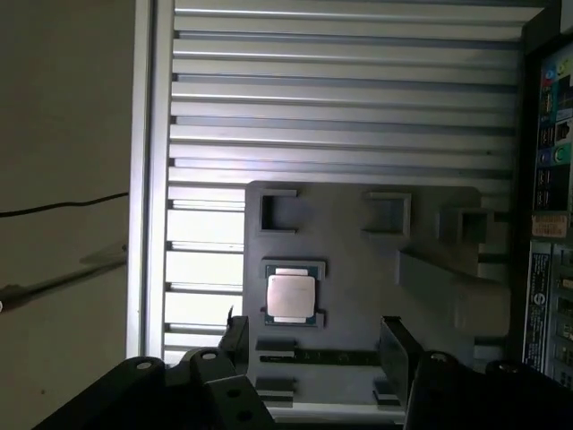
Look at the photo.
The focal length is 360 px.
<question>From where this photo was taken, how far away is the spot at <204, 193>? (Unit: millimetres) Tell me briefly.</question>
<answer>Maybe 335 mm.</answer>
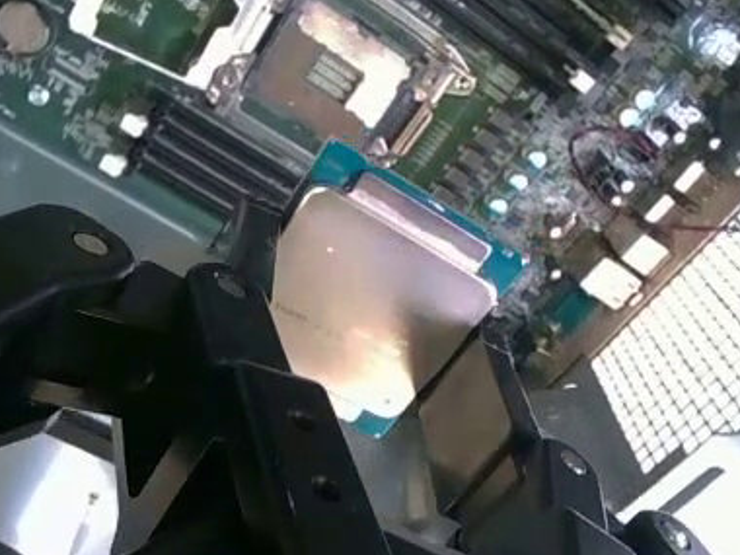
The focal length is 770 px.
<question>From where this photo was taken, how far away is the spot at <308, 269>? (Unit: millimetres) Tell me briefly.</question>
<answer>Maybe 141 mm.</answer>
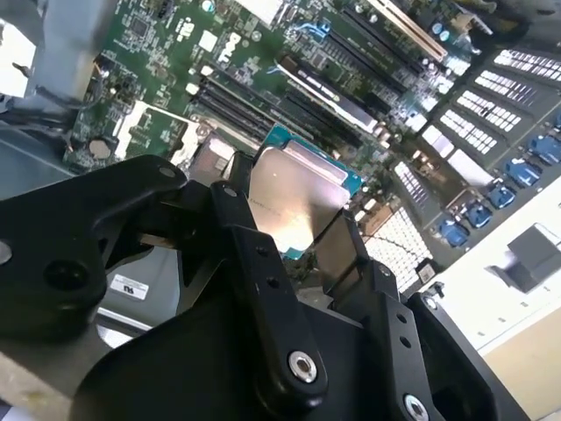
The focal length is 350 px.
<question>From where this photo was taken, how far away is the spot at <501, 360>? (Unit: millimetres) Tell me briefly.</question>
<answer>Maybe 2064 mm.</answer>
